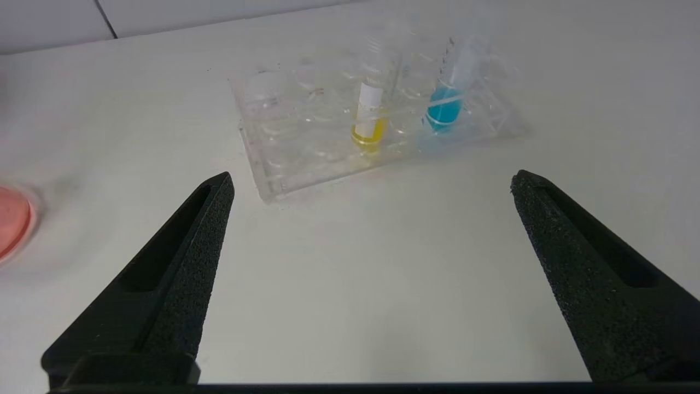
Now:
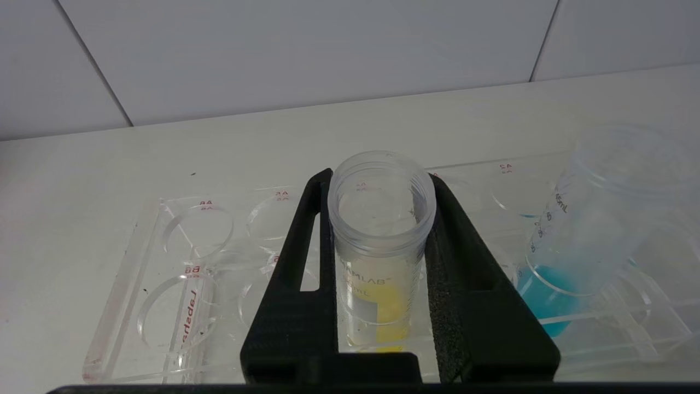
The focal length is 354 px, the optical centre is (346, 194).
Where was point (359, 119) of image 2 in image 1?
[305, 25]
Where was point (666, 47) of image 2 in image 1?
out of view
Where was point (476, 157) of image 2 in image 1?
[391, 47]
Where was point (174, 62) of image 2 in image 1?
out of view
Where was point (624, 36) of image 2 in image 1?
out of view
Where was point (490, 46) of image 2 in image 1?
out of view
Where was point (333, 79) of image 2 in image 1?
out of view
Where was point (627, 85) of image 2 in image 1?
out of view
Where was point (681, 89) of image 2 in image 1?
out of view
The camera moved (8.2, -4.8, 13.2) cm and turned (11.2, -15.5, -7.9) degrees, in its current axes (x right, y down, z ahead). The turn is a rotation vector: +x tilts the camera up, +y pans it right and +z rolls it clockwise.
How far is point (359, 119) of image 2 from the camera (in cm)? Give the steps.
Match in image 1: (305, 25)
Lens distortion: small
Corrected for the turn = (305, 25) rotated by (-11.2, 15.5, 7.9) degrees = (419, 105)
Shift in x = 419 - 359 = 60 px
Pixels from centre = 419 - 346 = 73 px
Depth = (focal length * move right - pixels from centre * move ahead) / shift = (354 * 8.2 - 73 * 13.2) / 60 = (2902.8 - 963.6) / 60 = 1939.2 / 60 = 32.3 cm
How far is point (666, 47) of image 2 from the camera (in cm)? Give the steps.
Match in image 1: out of view, so can't triangulate
Depth by eye: about 33.9 cm
